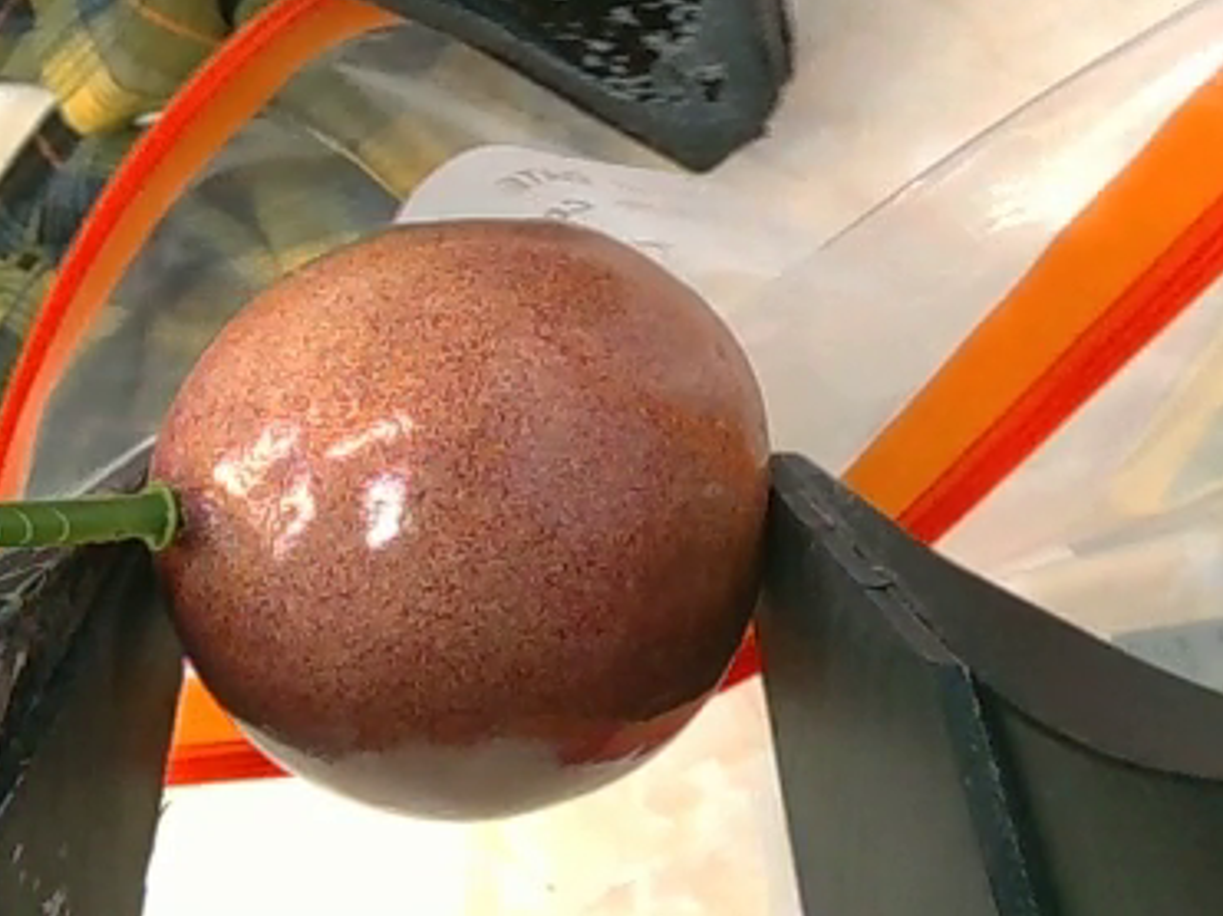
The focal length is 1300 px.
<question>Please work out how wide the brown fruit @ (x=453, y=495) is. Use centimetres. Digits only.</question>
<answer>5</answer>
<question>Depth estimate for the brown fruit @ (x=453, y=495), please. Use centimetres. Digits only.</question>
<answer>11</answer>
